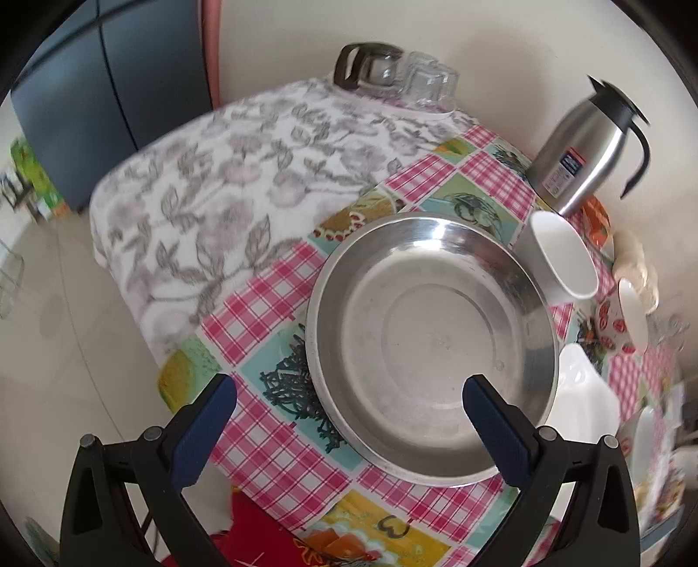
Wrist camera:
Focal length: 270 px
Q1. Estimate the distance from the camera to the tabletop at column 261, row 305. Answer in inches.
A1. 8.4

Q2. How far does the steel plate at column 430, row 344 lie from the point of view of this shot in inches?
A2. 8.7

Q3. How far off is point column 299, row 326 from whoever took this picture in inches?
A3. 8.3

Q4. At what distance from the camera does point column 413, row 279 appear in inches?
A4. 9.7

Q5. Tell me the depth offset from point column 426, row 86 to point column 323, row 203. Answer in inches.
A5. -3.2

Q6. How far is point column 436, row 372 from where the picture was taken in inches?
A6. 8.3

